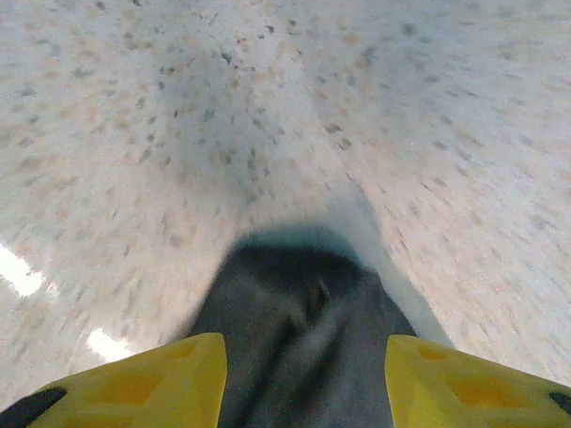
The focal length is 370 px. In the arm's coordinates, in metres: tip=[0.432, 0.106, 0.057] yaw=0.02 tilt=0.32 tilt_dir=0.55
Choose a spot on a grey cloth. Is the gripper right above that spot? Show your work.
Grey cloth: at (305, 318)
Going straight down, the gripper lands at: (276, 285)
Error right in the image ~ 0.010 m
Error up in the image ~ -0.013 m
Image right, in the arm's axes = (cos(yaw), sin(yaw)) = (cos(0.02), sin(0.02)) = (1.000, 0.020)
Image up, in the arm's axes = (-sin(yaw), cos(yaw)) = (-0.020, 1.000)
Move = error right * image right + error up * image up = 0.010 * (1.000, 0.020) + (-0.013) * (-0.020, 1.000) = (0.010, -0.013) m
Target = tip + move = (0.432, 0.106) + (0.010, -0.013) = (0.442, 0.093) m
Distance to move = sqrt(0.010**2 + (-0.013)**2) = 0.016 m
Lined up (within 0.02 m)? 0.016 < 0.02, so yes
